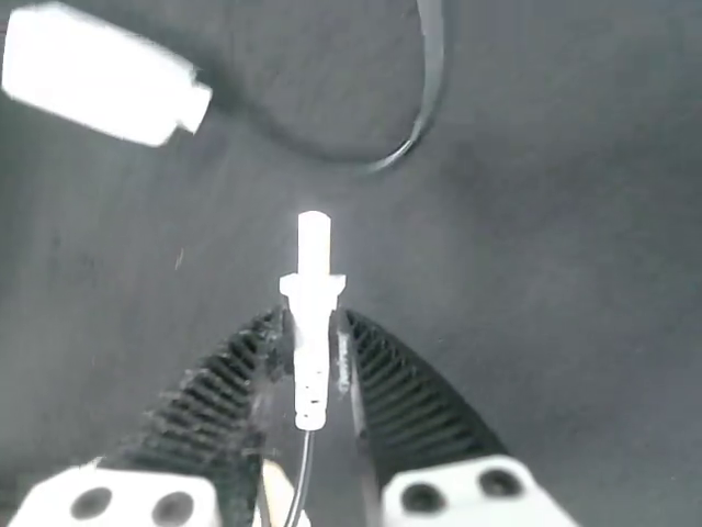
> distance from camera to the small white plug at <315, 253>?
approximately 11.9 centimetres
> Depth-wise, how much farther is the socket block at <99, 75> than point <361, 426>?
approximately 6.7 centimetres
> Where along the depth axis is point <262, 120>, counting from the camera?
approximately 17.6 centimetres
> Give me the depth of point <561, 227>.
approximately 19.0 centimetres
